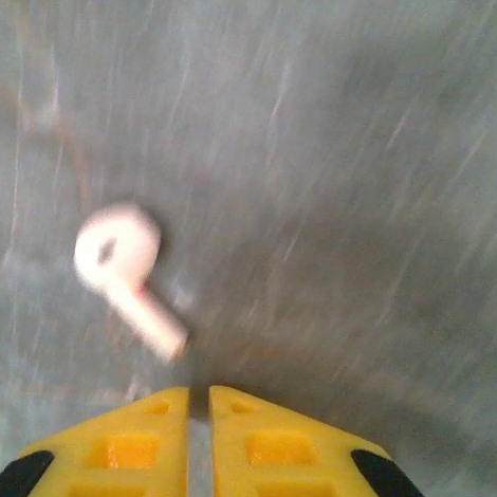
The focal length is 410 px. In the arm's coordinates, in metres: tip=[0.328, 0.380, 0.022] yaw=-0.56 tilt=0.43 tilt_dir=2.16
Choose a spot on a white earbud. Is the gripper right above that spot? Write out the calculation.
White earbud: pixel (117, 240)
Going straight down, the gripper lands at: (203, 401)
Offset right in the image ≈ -0.014 m
Offset up in the image ≈ 0.039 m
Image right, in the arm's axes = (cos(yaw), sin(yaw)) = (cos(-0.56), sin(-0.56)) = (0.847, -0.531)
Image up, in the arm's axes = (-sin(yaw), cos(yaw)) = (0.531, 0.847)
Move = offset right * image right + offset up * image up = -0.014 * (0.847, -0.531) + 0.039 * (0.531, 0.847) = (0.009, 0.040) m
Target = tip + move = (0.328, 0.380) + (0.009, 0.040) = (0.337, 0.420) m
Length of the move = sqrt(0.009^2 + 0.040^2) = 0.041 m
Lined up (within 0.02 m)? 0.041 >= 0.02, so no
